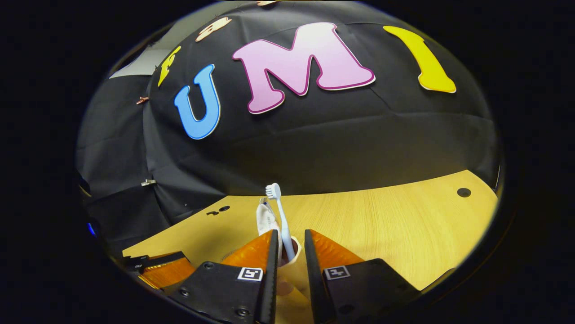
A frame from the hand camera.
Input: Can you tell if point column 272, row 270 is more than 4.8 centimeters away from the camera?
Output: yes
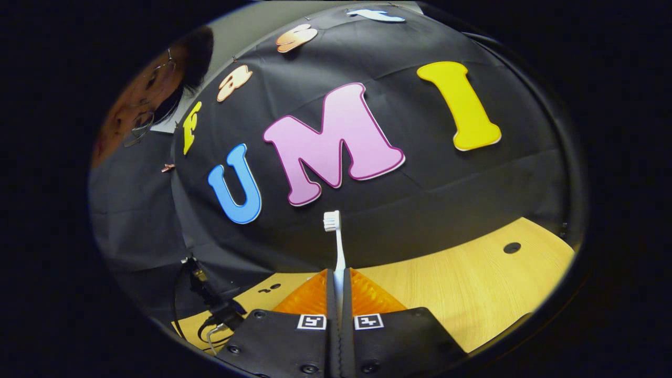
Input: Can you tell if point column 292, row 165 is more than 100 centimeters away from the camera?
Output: no
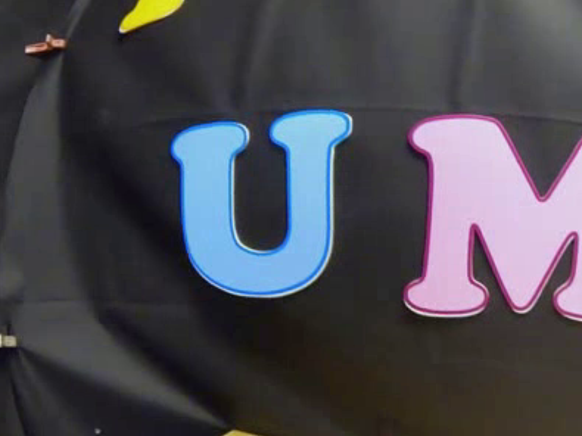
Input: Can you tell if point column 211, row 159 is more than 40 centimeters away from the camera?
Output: yes
